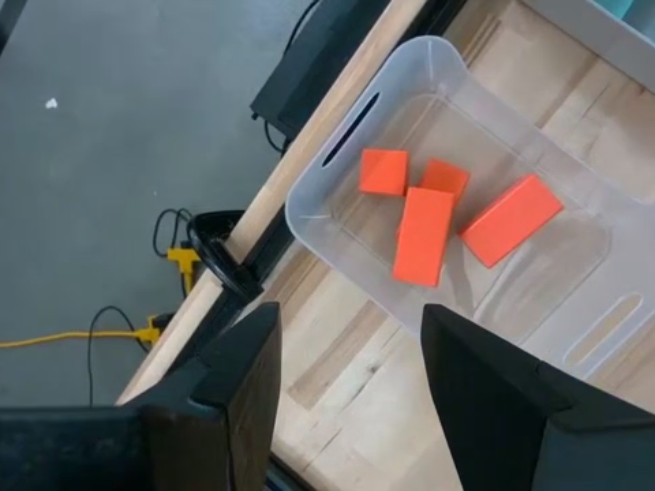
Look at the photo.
farther of pixel (549, 179) and pixel (73, 37): pixel (73, 37)
camera range to pixel (314, 243): 0.3 m
direct distance pixel (549, 179)–pixel (171, 66): 1.3 m
pixel (171, 66) distance to camera: 1.3 m
pixel (109, 293) to pixel (73, 37) dist: 0.8 m
pixel (160, 179) observed depth: 1.3 m
